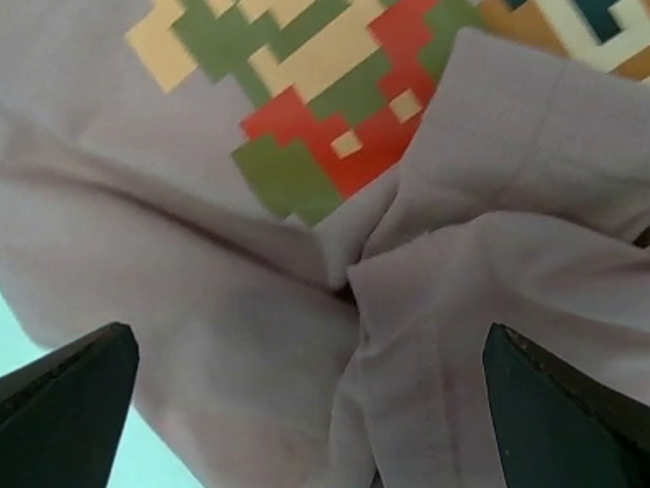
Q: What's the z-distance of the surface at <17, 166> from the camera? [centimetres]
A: 23.1
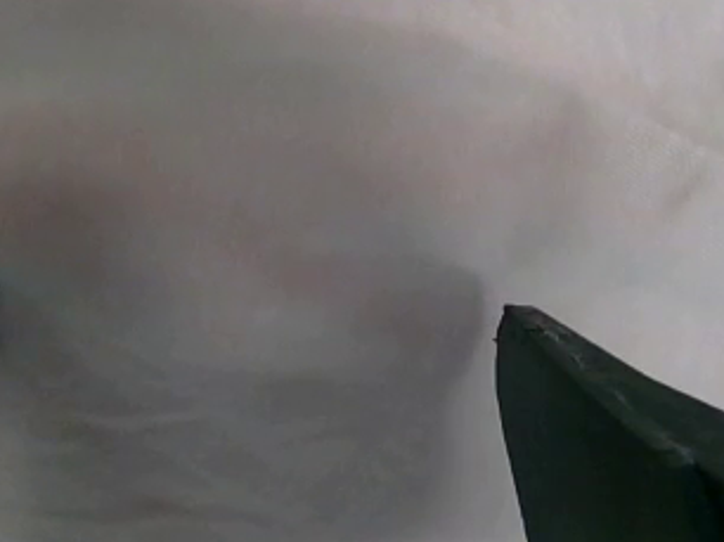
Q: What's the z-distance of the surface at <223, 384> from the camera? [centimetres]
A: 15.9
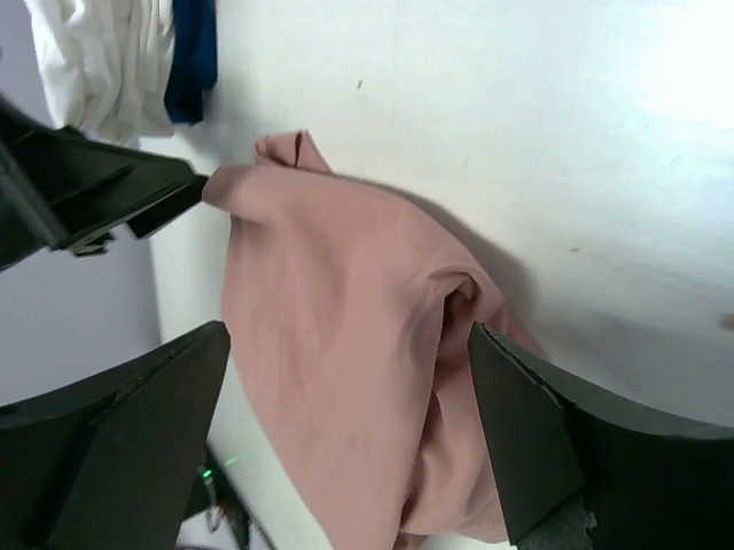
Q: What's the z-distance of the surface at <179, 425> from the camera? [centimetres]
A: 11.0
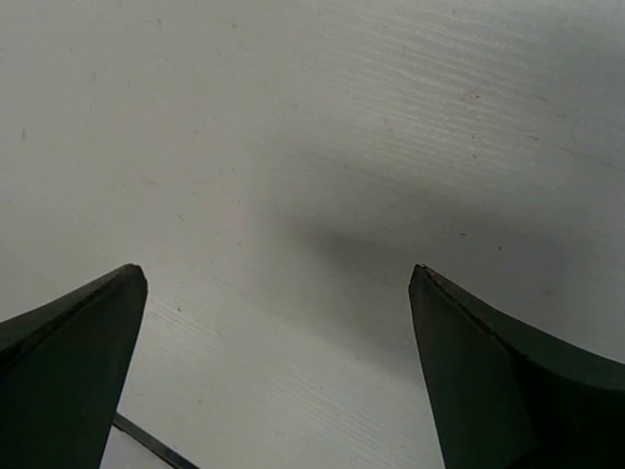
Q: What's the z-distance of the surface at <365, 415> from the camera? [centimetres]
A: 25.6
